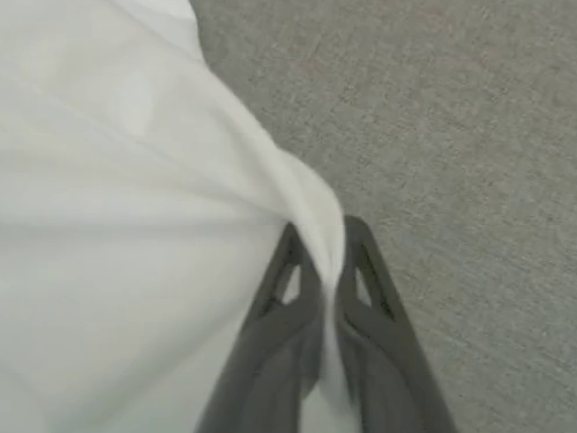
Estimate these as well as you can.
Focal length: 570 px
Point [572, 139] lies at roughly 172 millimetres from the camera.
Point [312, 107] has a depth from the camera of 169 millimetres.
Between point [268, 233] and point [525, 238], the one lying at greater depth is point [525, 238].
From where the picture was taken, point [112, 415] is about 142 millimetres away.
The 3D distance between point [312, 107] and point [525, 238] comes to 74 millimetres.
